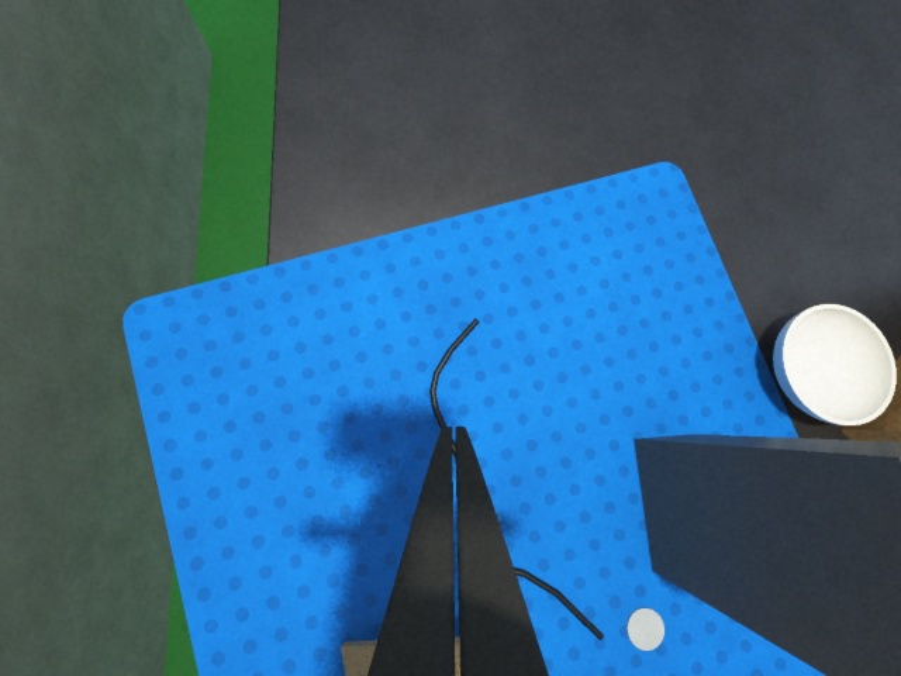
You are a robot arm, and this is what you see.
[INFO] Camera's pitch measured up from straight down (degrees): 12°
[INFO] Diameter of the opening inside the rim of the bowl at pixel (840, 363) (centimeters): 7.8 centimetres
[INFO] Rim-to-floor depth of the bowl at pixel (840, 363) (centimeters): 2.8 centimetres
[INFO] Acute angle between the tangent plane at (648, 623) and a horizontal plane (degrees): 0°
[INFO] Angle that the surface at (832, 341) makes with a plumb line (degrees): 52°
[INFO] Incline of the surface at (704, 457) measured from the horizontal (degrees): 90°
